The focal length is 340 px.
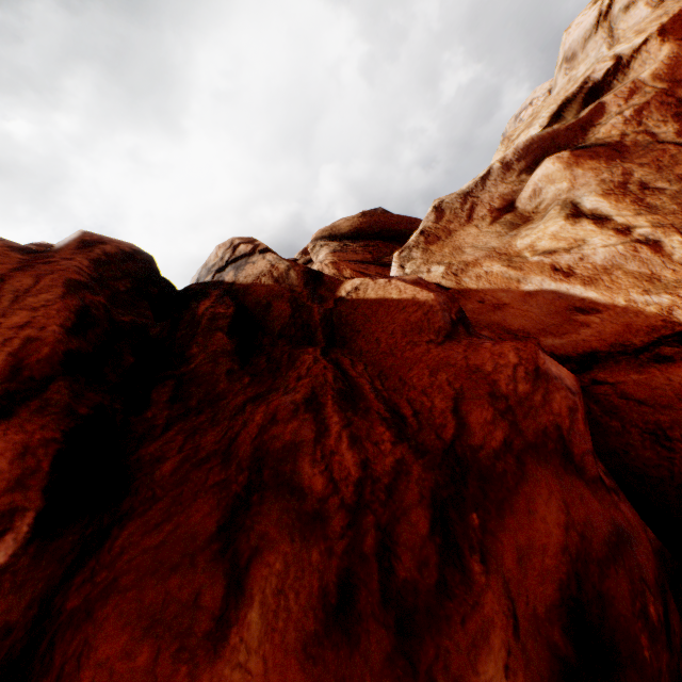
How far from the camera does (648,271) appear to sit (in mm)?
6520

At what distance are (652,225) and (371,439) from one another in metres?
7.57

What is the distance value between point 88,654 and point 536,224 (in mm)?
9776

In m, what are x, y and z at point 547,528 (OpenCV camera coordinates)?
(1.78, 1.61, 2.94)

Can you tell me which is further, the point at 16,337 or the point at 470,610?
the point at 16,337

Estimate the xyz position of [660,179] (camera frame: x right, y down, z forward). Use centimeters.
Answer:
(668, -338, 713)

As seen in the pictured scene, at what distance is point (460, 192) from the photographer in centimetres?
953

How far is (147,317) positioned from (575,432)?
5.92 metres

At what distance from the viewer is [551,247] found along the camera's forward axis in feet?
25.0

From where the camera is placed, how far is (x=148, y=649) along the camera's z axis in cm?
172

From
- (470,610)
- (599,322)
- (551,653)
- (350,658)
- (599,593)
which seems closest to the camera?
(350,658)

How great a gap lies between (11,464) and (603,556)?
482 centimetres

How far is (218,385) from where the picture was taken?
4348mm

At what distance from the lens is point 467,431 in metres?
3.36

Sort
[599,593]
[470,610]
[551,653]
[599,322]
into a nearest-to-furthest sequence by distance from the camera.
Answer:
1. [470,610]
2. [551,653]
3. [599,593]
4. [599,322]

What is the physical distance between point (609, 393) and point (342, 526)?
543 centimetres

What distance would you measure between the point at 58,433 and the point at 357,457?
8.34ft

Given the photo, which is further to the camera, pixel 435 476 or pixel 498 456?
pixel 498 456

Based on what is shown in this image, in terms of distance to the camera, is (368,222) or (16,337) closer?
(16,337)

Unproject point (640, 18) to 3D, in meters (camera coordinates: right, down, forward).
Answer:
(7.20, -7.73, 8.18)

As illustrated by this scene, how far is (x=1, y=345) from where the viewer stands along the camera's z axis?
2.92m

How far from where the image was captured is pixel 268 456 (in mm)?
2998

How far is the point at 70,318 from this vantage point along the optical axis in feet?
11.5
